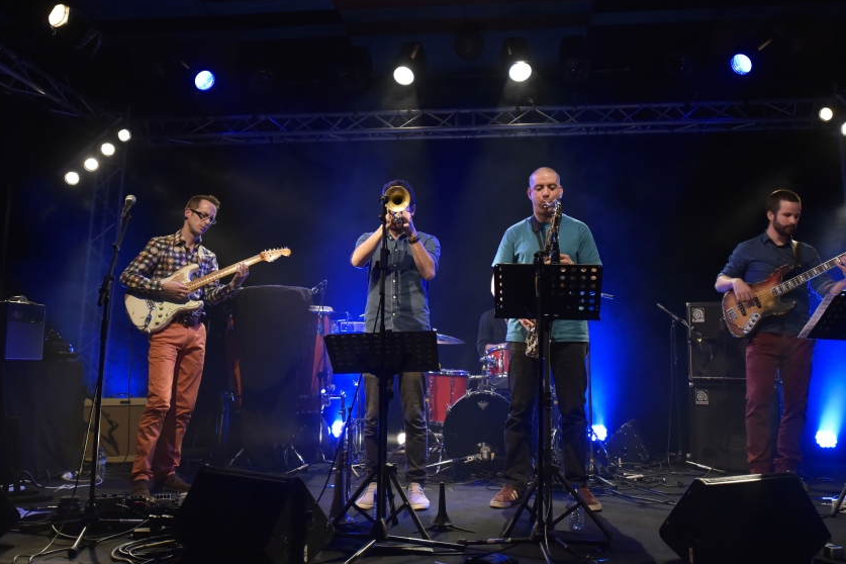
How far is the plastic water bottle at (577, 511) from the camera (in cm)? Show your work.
Endpoints: (574, 483), (577, 530)
Actual span ≈ 30.8 cm
Apparent span = √((577 - 574)² + (530 - 483)²) = 47 px
Focal length ≈ 640 px
Depth = focal length × actual span / apparent span = 640 × 30.8 / 47 = 419.4 cm
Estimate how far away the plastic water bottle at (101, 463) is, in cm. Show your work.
Endpoints: (103, 447), (99, 484)
Actual span ≈ 37.4 cm
Apparent span = √((103 - 99)² + (484 - 447)²) = 37 px
Depth = focal length × actual span / apparent span = 640 × 37.4 / 37 = 646.9 cm
